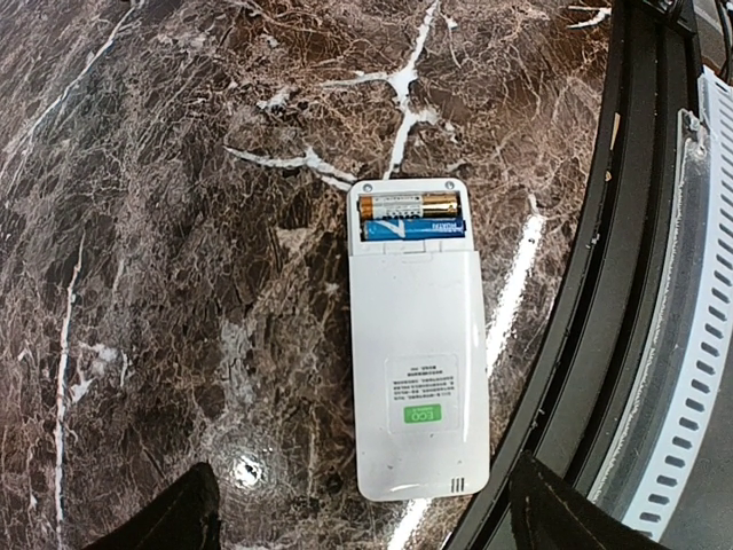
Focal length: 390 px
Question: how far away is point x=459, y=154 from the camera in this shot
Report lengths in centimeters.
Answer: About 18.3 cm

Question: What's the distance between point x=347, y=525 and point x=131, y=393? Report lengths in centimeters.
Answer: About 12.3 cm

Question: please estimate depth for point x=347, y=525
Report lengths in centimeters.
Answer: About 15.5 cm

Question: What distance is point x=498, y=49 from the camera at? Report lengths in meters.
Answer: About 0.194 m

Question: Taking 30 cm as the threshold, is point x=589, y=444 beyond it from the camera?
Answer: No

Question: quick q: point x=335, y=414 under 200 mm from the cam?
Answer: Yes

